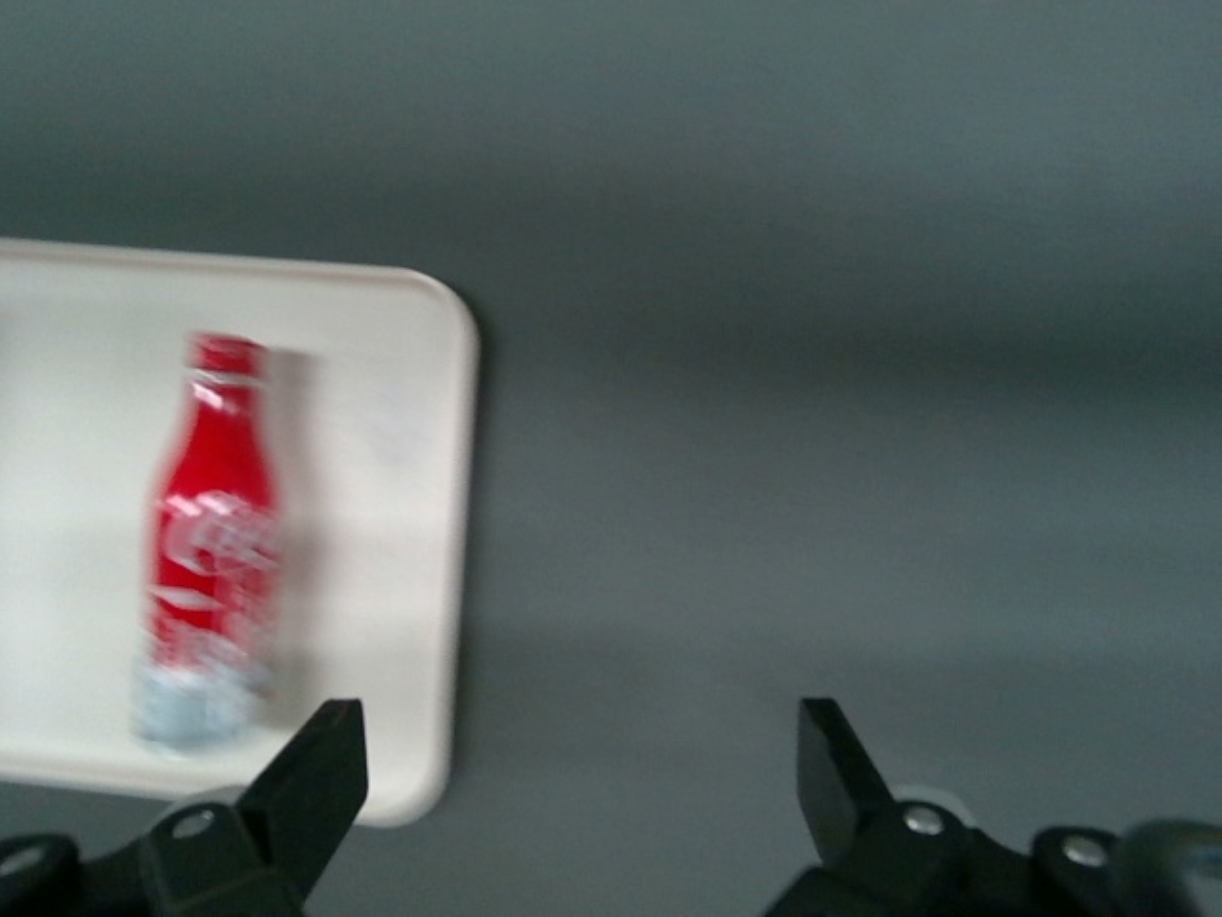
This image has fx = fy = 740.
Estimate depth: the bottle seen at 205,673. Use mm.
Maybe 324 millimeters.
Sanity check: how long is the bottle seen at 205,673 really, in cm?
It comes to about 18.7 centimeters.
